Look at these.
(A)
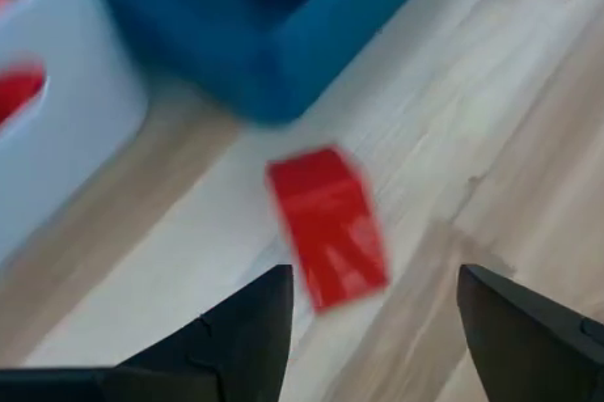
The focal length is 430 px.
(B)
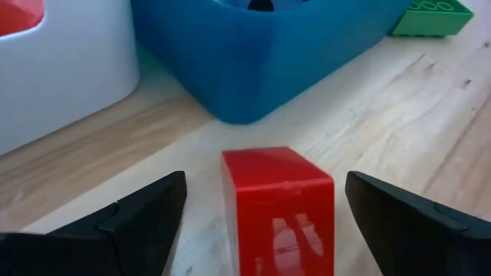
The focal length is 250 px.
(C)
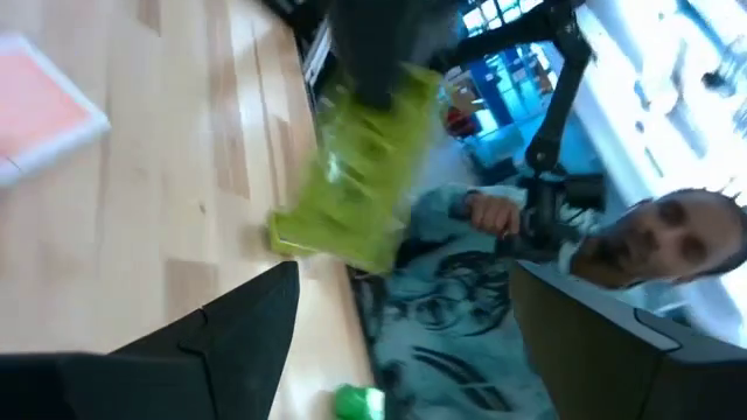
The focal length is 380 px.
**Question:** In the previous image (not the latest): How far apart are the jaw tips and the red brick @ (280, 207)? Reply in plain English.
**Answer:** From the end effector fingertips to the red brick @ (280, 207) it is 3.6 cm.

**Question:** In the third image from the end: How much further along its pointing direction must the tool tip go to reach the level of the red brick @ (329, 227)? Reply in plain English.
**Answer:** Along the tool axis, the red brick @ (329, 227) sits beyond the tool tip by 3.9 cm.

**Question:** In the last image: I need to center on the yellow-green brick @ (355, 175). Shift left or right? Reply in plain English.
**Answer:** Aligning the TCP with the yellow-green brick @ (355, 175) requires a shift to the left.

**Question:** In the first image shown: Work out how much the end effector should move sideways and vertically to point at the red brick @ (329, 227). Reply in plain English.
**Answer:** In the wrist camera view, aligning the jaws with the red brick @ (329, 227) takes a move of 1.5 cm left and 0.0 cm up.

